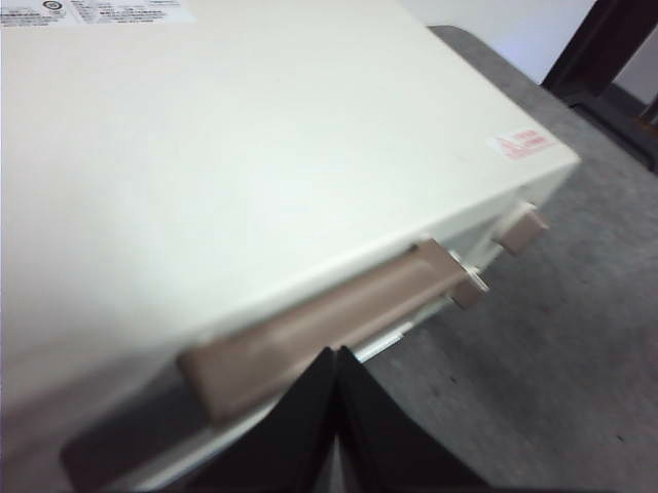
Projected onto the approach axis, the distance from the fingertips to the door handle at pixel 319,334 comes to 5 cm.
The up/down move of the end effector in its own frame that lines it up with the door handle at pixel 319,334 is 2 cm down.
